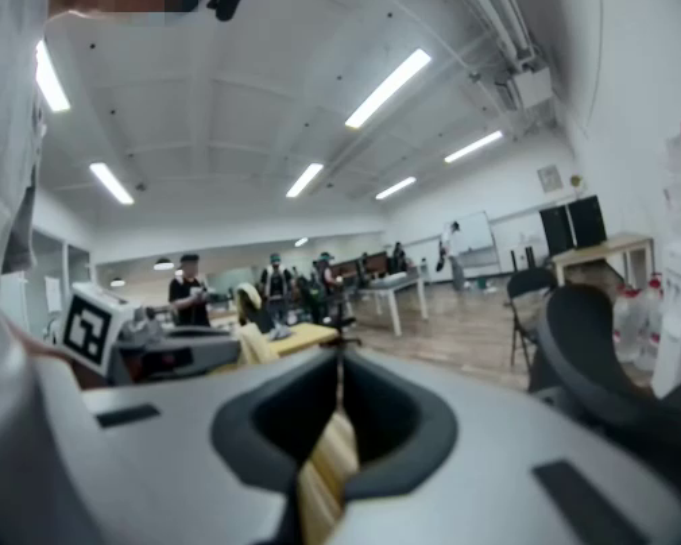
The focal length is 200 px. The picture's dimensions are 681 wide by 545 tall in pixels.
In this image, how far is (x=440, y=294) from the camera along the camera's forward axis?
15.030 ft

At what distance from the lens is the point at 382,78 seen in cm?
217.0

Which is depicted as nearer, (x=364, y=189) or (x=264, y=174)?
(x=264, y=174)

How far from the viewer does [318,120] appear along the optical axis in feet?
9.70

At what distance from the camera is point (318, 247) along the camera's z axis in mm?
6263

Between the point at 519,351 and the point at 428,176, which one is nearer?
the point at 519,351

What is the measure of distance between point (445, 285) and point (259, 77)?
6.12 metres

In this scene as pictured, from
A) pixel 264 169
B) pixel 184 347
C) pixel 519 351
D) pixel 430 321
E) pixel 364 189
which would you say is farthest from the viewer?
pixel 364 189

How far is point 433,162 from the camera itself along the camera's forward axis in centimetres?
462.1

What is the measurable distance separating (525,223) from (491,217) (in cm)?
83.1

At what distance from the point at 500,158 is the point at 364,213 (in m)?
4.05

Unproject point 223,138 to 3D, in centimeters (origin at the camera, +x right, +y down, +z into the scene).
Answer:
(-210.3, -233.5, 284.9)

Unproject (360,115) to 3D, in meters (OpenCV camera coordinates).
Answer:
(0.242, -1.838, 1.977)

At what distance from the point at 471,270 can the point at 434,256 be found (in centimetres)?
112.9

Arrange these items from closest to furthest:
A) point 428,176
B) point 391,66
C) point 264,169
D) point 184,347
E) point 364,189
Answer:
point 184,347, point 391,66, point 264,169, point 428,176, point 364,189

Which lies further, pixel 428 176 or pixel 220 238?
pixel 428 176

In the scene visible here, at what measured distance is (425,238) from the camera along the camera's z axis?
5.82 m

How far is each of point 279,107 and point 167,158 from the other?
2470 millimetres

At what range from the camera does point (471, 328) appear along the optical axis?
2443 mm

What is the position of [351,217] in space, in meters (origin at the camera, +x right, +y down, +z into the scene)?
(0.327, -1.638, 5.937)

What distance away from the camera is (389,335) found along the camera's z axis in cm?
302.5

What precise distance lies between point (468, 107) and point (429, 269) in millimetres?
4419

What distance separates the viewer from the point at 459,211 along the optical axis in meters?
4.83
